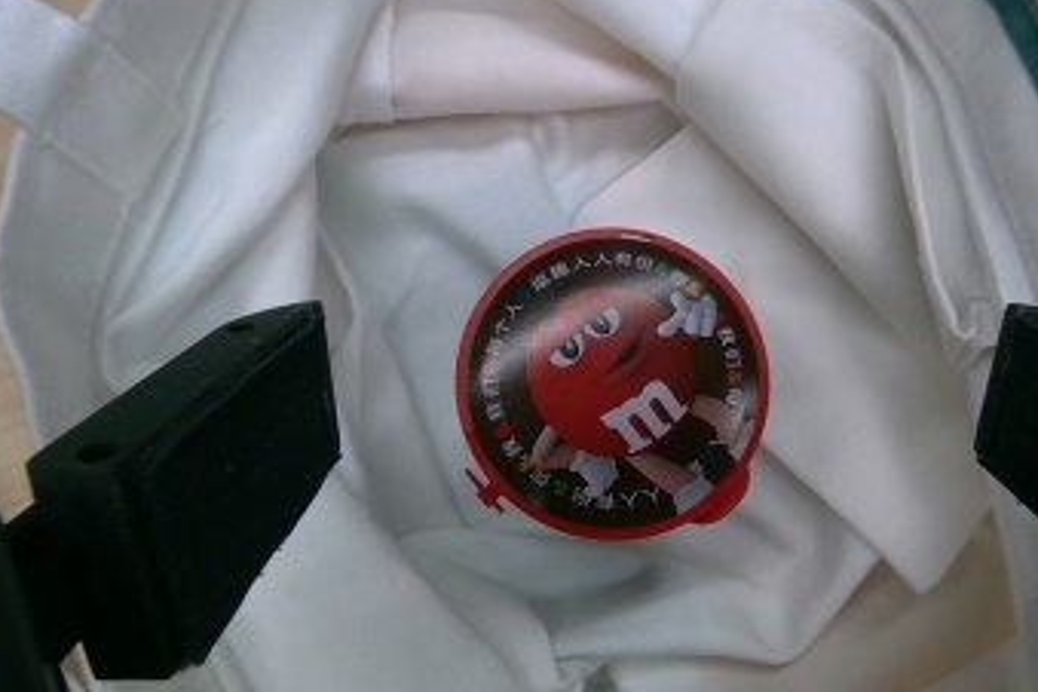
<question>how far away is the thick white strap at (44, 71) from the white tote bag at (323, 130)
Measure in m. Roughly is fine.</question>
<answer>Close to 0.06 m.</answer>
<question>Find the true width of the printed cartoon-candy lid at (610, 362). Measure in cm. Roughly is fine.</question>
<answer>6 cm or so.</answer>
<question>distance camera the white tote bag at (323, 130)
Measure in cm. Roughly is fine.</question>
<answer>Maybe 18 cm.</answer>
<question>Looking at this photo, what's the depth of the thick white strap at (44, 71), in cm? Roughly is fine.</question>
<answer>About 13 cm from the camera.</answer>
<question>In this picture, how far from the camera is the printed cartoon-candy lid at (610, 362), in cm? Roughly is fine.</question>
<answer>Approximately 13 cm.</answer>
